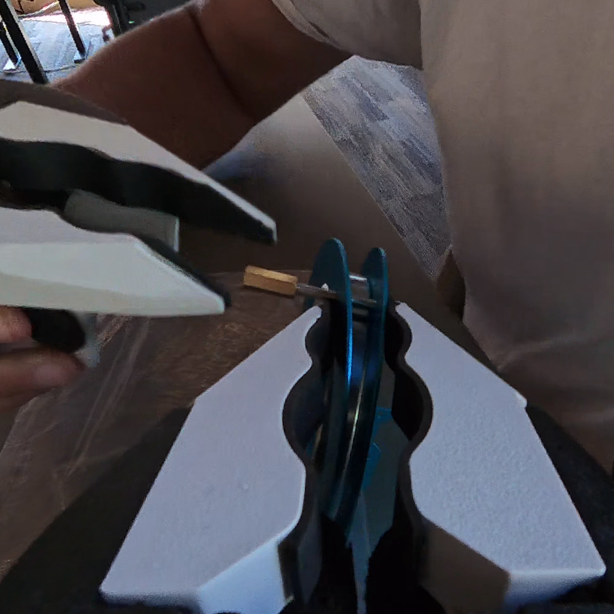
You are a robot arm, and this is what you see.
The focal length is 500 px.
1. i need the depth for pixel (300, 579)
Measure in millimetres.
Roughly 70 mm from the viewpoint.
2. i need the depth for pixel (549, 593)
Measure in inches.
Depth: 2.2 in.
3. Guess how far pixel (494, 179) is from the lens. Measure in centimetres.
Roughly 23.7 cm.
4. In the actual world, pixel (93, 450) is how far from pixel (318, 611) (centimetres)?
Estimated: 13.9 cm.
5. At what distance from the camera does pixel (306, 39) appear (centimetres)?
Roughly 34.4 cm.
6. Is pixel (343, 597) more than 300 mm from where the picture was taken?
no
